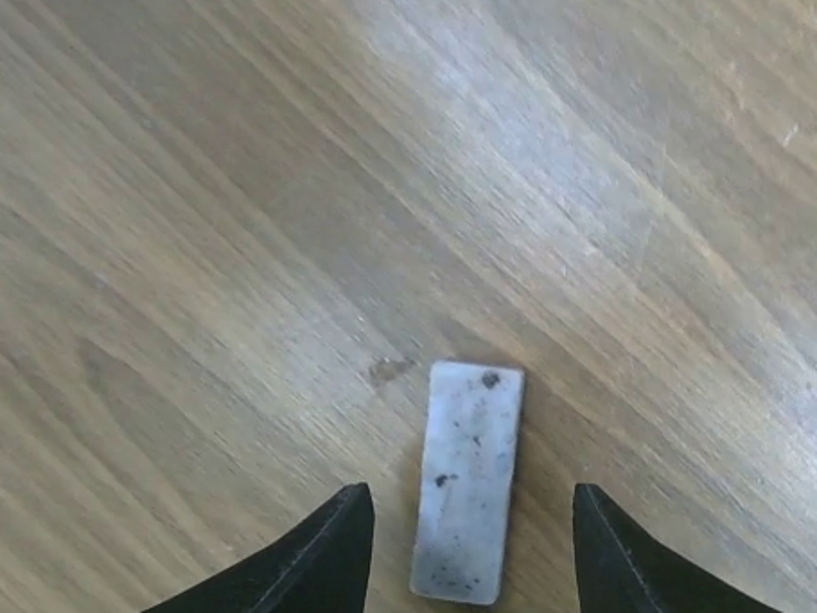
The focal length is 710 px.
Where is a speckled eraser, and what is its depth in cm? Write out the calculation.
Location: (476, 398)
Opposite edges: (453, 601), (479, 366)
Apparent span = sqrt((479 - 453)^2 + (601 - 366)^2) = 236 px
Actual span ≈ 5.4 cm
Distance from the camera = focal length * actual span / apparent span = 710 * 5.4 / 236 = 16.2 cm
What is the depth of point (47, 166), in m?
0.171
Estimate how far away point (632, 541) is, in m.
0.111
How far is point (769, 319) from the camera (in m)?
0.157
